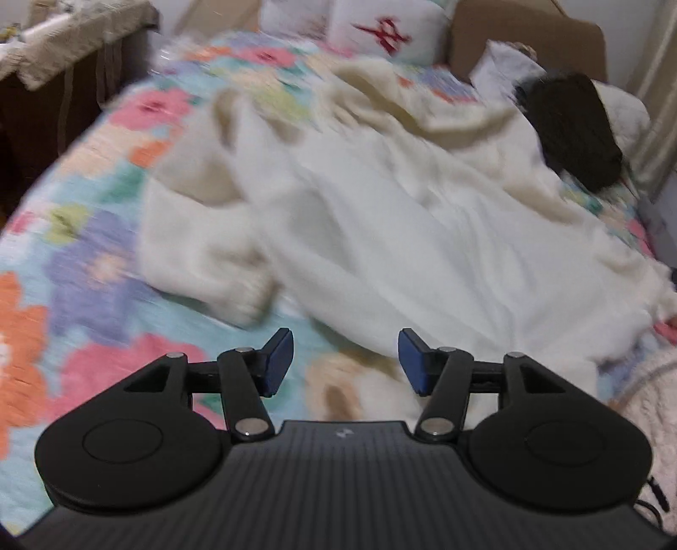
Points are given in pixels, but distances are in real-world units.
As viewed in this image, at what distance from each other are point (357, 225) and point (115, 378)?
270 millimetres

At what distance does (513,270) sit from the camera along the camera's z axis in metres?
0.325

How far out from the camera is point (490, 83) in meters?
0.758

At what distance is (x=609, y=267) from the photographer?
1.273ft

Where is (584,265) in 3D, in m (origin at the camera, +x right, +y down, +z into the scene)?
(0.359, 0.002, 0.367)

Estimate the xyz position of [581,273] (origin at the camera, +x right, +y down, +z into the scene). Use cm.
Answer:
(33.7, 1.4, 35.2)

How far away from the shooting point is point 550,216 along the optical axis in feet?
1.335

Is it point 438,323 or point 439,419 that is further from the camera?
point 438,323

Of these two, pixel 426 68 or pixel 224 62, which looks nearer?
pixel 224 62

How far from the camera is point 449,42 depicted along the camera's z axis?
0.807m

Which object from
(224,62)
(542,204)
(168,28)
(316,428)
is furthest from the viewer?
(168,28)

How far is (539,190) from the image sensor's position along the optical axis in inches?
15.54

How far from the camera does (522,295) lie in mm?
297

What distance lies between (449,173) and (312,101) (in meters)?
0.300

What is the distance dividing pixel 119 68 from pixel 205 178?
1.150m

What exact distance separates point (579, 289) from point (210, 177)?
18.16 inches

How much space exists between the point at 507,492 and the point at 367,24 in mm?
1031

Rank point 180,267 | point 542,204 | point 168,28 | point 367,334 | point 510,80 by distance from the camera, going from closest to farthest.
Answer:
point 367,334
point 180,267
point 542,204
point 510,80
point 168,28

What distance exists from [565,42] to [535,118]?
1.641 feet

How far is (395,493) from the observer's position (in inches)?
1.69

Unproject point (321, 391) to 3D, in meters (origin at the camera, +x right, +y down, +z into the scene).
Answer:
(-0.016, 0.099, 0.229)

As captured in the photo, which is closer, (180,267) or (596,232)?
(180,267)

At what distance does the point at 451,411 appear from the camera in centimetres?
6.4
